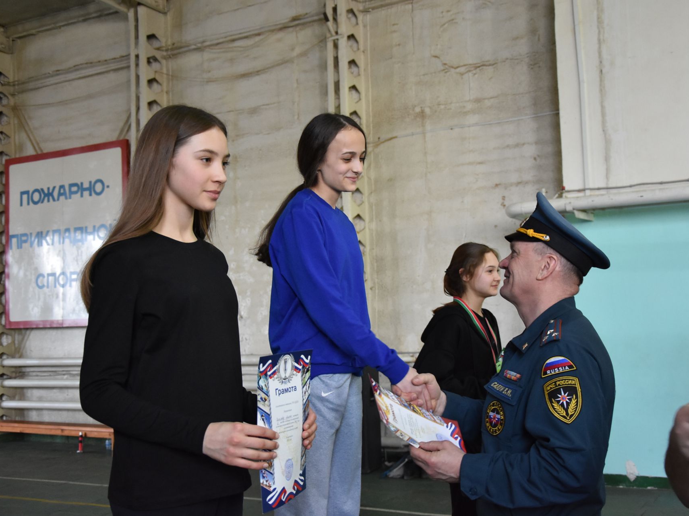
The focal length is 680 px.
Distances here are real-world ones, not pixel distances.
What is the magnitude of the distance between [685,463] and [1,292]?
27.1 ft

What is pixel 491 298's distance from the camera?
568 cm

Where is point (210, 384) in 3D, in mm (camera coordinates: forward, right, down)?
(1492, -294, 277)

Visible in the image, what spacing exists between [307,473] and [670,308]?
3502 mm

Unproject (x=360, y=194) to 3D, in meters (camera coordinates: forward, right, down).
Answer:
(6.26, 0.15, -0.58)

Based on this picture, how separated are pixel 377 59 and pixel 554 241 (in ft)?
15.5

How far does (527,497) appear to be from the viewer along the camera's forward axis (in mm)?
1672

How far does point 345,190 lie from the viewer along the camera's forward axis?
242 cm

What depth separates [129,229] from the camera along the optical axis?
1500 millimetres

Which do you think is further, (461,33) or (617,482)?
(461,33)

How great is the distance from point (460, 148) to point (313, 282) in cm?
404

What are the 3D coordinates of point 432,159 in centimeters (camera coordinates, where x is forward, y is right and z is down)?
(599, 77, -87)

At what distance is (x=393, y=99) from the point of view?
20.3 ft

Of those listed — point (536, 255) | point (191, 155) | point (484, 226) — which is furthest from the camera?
point (484, 226)

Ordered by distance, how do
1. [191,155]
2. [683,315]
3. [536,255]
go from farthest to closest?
[683,315] → [536,255] → [191,155]

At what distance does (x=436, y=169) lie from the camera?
5.97 meters

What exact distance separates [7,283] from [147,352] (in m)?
7.52

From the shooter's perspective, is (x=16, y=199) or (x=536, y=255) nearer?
(x=536, y=255)

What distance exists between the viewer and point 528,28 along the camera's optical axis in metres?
5.62

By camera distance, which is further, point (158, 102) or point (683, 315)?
point (158, 102)

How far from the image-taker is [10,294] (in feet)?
26.3

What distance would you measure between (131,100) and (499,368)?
19.6 ft

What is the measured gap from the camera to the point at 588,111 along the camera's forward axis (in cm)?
488
